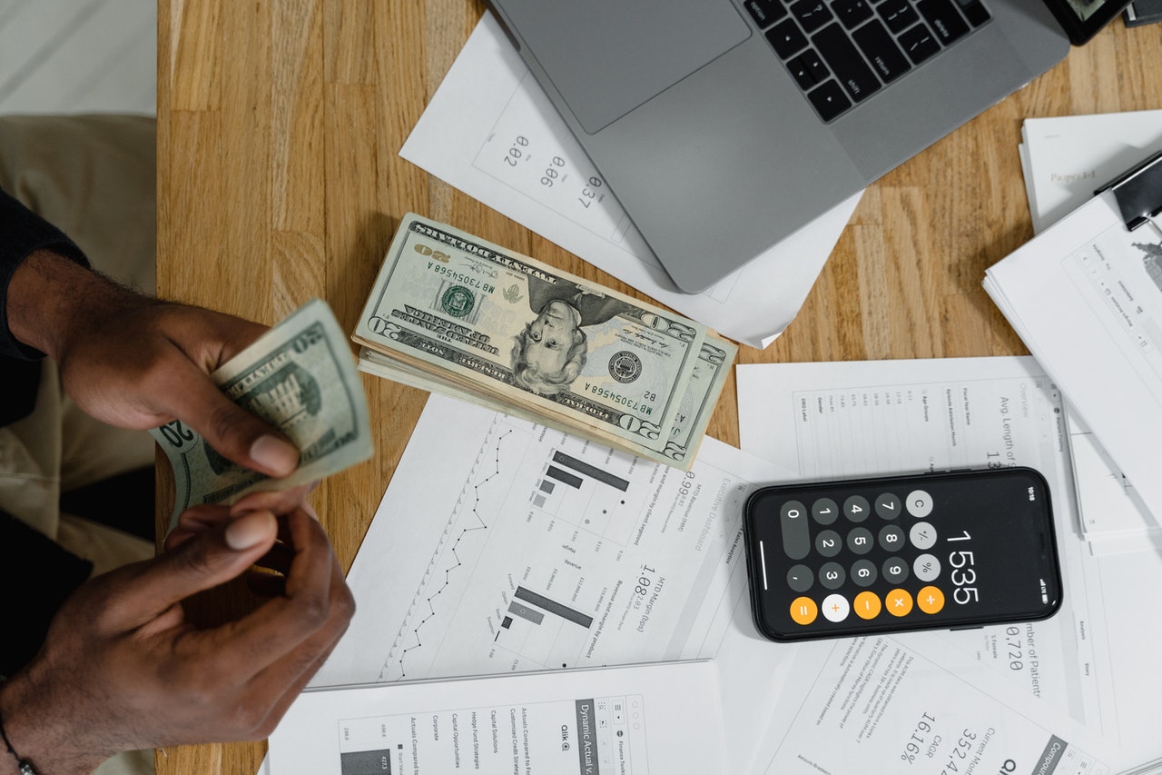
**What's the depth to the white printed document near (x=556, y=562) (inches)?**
Roughly 23.4 inches

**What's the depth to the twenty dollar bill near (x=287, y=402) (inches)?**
Roughly 19.0 inches

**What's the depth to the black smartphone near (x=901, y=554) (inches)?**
Roughly 23.4 inches

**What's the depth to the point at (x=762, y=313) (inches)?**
Roughly 24.0 inches

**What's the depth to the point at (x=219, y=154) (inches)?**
Roughly 23.6 inches

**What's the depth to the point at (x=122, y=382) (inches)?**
Roughly 20.5 inches

